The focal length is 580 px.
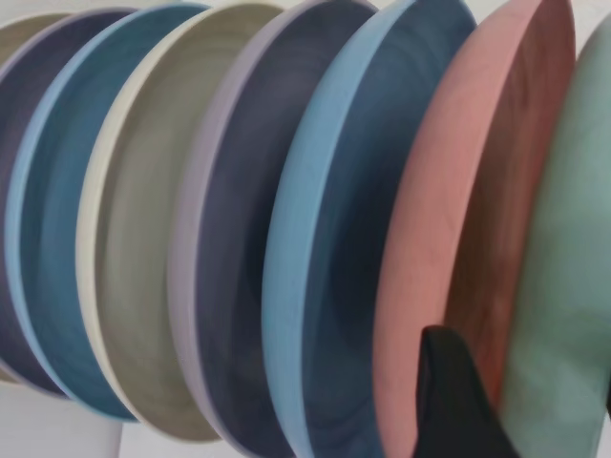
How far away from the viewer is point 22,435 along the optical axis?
0.48 m

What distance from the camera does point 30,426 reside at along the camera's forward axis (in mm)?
480

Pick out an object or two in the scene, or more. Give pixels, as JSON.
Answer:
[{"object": "green plate", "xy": [573, 286]}, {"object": "pink plate", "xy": [448, 239]}]

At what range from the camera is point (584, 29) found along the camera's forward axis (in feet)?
1.04

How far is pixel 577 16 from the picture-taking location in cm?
31.8

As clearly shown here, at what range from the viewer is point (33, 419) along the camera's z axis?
479 millimetres

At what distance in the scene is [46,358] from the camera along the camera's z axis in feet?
0.76
